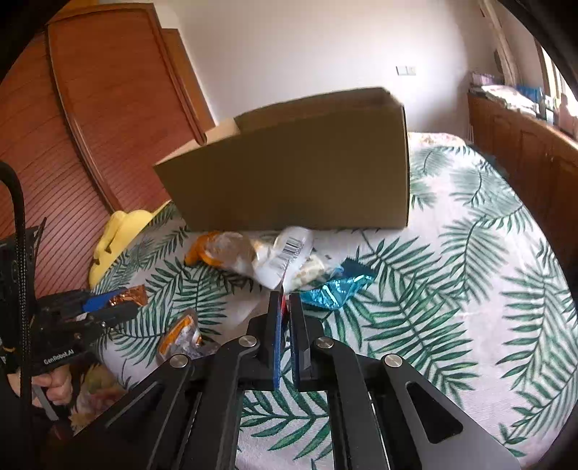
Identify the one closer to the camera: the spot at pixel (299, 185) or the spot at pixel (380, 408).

the spot at pixel (380, 408)

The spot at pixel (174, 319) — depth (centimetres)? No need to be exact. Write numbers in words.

twenty centimetres

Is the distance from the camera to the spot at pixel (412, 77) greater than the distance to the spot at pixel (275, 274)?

yes

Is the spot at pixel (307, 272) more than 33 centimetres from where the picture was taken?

no

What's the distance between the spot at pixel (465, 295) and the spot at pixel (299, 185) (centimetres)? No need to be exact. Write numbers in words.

eighteen centimetres

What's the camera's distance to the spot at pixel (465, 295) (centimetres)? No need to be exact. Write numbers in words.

thirteen centimetres

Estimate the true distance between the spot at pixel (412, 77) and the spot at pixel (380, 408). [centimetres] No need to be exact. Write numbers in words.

two hundred fifteen centimetres

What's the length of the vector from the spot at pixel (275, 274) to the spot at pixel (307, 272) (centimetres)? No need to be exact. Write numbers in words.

three centimetres

